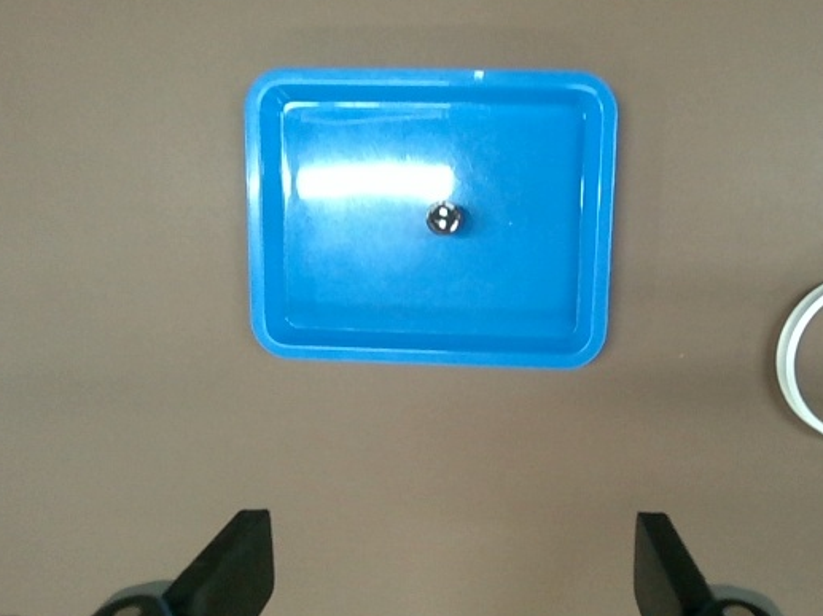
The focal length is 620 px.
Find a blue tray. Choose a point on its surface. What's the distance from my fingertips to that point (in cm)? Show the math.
Where the fingertips would meet: pixel (453, 547), depth: about 16.4 cm
Blue tray: pixel (429, 215), depth: about 53.9 cm
Forward = object depth - fingertip depth = 53.9 - 16.4 = 37.5 cm
Right of the fingertips: about -4.5 cm
Down from the fingertips: about -14.8 cm
Straight-line distance = sqrt(forward^2 + right^2 + down^2) = sqrt(37.5^2 + (-4.5)^2 + (-14.8)^2) = 40.6 cm
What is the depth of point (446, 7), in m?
0.558
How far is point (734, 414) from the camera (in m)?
0.600
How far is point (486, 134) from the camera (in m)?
0.573
